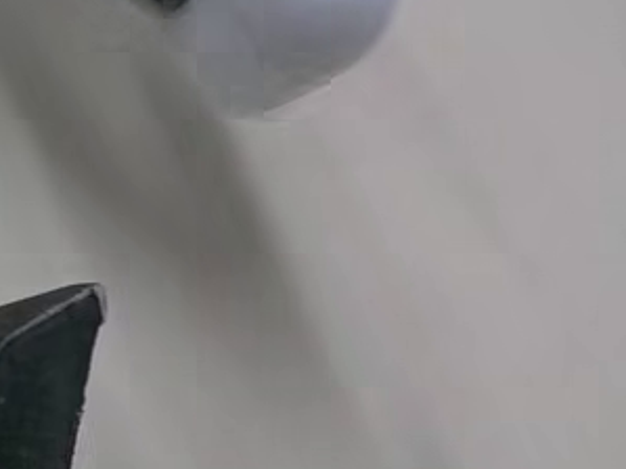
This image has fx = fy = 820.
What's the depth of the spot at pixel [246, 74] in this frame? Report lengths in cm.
Its depth is about 14.2 centimeters.
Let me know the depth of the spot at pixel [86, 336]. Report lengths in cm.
Close to 9.8 centimeters.
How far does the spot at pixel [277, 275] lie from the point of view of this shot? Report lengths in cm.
It's roughly 22.4 centimeters from the lens.
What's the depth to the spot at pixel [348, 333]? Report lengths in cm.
It's 22.3 centimeters away.
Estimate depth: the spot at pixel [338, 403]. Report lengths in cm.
Maybe 21.2 centimeters.
